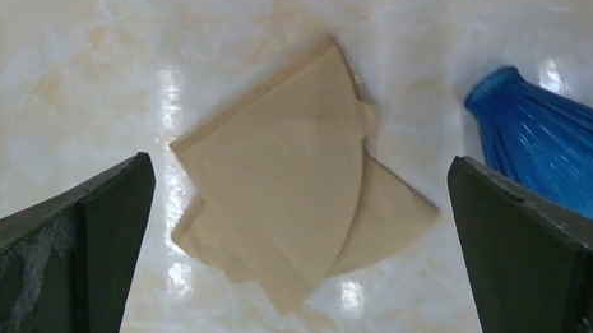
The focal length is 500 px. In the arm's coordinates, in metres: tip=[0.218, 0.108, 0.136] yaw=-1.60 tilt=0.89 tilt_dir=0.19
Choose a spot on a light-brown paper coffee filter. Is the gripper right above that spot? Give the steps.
Light-brown paper coffee filter: pixel (272, 163)
Going straight down, the gripper lands at: (360, 134)
Offset right in the image ≈ -0.050 m
Offset up in the image ≈ -0.018 m
Image right, in the arm's axes = (cos(yaw), sin(yaw)) = (cos(-1.60), sin(-1.60)) = (-0.029, -1.000)
Image up, in the arm's axes = (-sin(yaw), cos(yaw)) = (1.000, -0.029)
Move = offset right * image right + offset up * image up = -0.050 * (-0.029, -1.000) + (-0.018) * (1.000, -0.029) = (-0.017, 0.051) m
New position = tip + move = (0.218, 0.108) + (-0.017, 0.051) = (0.201, 0.159) m
Distance to move = sqrt((-0.017)^2 + 0.051^2) = 0.054 m
Lined up (within 0.02 m)? 0.054 >= 0.02, so no
